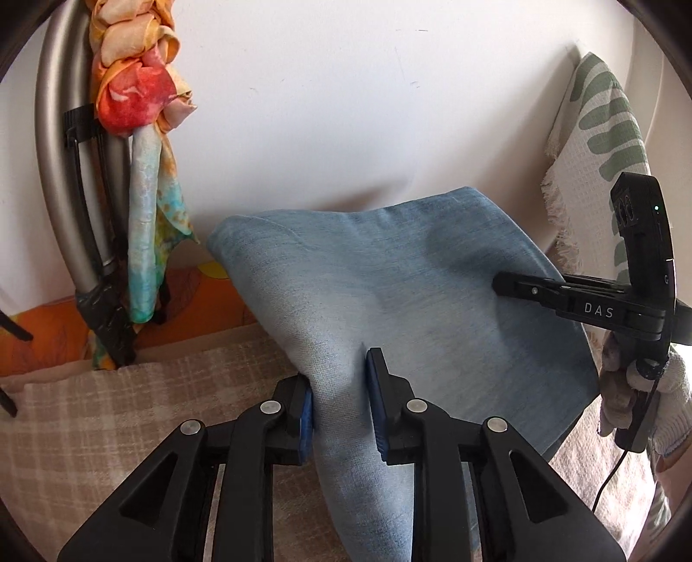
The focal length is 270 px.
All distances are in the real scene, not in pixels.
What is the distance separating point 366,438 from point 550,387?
144 millimetres

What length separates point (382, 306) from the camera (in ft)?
0.522

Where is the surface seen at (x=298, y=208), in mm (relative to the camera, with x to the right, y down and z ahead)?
(-38, -74, 234)

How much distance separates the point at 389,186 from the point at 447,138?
0.298ft

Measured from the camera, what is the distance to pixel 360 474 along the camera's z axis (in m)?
0.089

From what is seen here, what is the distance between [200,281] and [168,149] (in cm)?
12.0

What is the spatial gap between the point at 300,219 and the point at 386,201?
0.125 metres

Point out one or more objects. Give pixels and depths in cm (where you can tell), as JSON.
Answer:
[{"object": "tied orange scarf", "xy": [138, 87]}, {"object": "beige plaid blanket", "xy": [129, 410], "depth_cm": 11.8}, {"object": "fringed green-patterned towel", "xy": [596, 143]}]

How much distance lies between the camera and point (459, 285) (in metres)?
0.179

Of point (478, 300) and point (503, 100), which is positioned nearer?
point (478, 300)

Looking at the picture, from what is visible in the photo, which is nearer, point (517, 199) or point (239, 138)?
point (239, 138)

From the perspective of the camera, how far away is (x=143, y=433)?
11.2 cm

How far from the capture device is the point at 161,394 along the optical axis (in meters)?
0.133

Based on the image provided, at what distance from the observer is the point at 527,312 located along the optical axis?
0.563 feet

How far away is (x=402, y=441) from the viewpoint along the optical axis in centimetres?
6.5

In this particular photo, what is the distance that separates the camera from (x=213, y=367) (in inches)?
6.16

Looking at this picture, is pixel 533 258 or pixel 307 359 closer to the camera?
pixel 307 359

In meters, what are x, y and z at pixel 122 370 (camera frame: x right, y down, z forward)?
(-0.151, 0.057, 0.132)
